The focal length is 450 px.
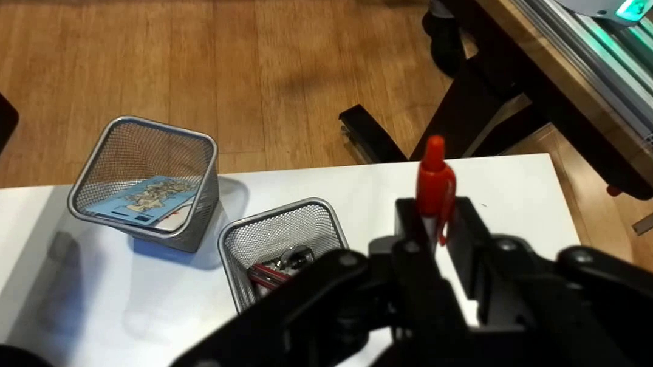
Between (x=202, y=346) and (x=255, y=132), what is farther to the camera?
(x=255, y=132)

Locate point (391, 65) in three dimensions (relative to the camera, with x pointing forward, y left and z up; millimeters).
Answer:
(1534, -226, 409)

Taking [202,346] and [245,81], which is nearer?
[202,346]

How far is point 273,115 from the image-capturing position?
4.514 feet

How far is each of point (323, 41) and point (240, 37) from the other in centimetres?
27.7

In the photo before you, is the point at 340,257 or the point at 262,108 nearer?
the point at 340,257

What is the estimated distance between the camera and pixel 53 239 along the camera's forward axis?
45.2 cm

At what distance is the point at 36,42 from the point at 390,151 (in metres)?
1.118

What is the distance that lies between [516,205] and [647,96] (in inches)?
8.27

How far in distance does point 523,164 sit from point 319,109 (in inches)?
36.73

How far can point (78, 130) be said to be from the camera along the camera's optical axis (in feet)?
4.177

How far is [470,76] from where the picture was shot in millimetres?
748

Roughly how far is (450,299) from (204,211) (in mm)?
367

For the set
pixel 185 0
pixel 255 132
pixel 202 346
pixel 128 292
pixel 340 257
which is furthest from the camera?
pixel 185 0

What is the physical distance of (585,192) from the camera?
1.364 metres

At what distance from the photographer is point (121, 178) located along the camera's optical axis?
42.2 centimetres

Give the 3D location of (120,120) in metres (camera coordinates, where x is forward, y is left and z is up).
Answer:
(0.389, 0.174, 0.054)

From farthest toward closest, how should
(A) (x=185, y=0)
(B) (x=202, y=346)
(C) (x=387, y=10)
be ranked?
1. (C) (x=387, y=10)
2. (A) (x=185, y=0)
3. (B) (x=202, y=346)

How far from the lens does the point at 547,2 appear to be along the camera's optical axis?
1.856 ft

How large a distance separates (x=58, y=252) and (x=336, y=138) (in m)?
0.992

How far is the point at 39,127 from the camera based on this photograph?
1269 millimetres

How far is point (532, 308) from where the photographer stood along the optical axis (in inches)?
3.63

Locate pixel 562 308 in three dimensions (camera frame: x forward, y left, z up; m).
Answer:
(0.092, -0.050, -0.027)
